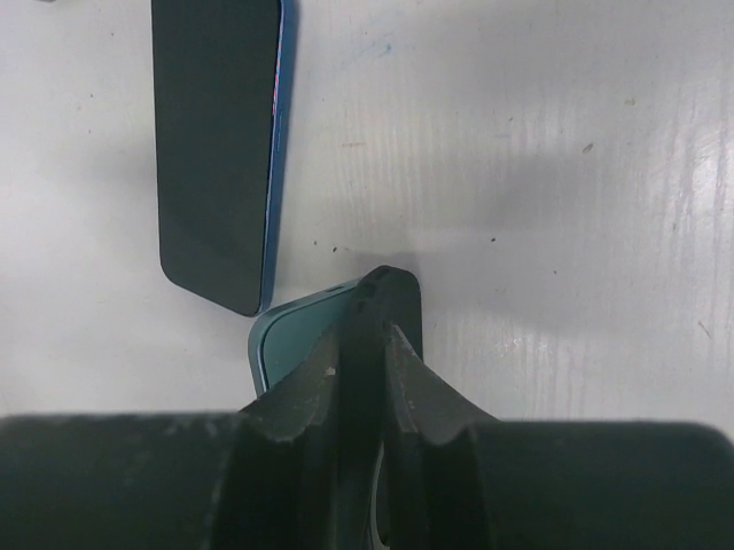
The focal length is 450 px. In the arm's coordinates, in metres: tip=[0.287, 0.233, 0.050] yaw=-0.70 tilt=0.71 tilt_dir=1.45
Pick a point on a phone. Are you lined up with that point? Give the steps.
Phone: pixel (223, 52)
Going straight down, the gripper lands at: (409, 296)
Gap right in the image ≈ -0.080 m
Gap up in the image ≈ 0.097 m
Image right, in the arm's axes = (cos(yaw), sin(yaw)) = (cos(-0.70), sin(-0.70)) = (0.765, -0.644)
Image up, in the arm's axes = (-sin(yaw), cos(yaw)) = (0.644, 0.765)
Move = gap right × image right + gap up × image up = -0.080 × (0.765, -0.644) + 0.097 × (0.644, 0.765) = (0.001, 0.126) m
Goal = tip + move = (0.287, 0.233) + (0.001, 0.126) = (0.288, 0.359) m
Distance to move = √(0.001² + 0.126²) = 0.126 m
Lined up (within 0.02 m)? 0.126 ≥ 0.02, so no
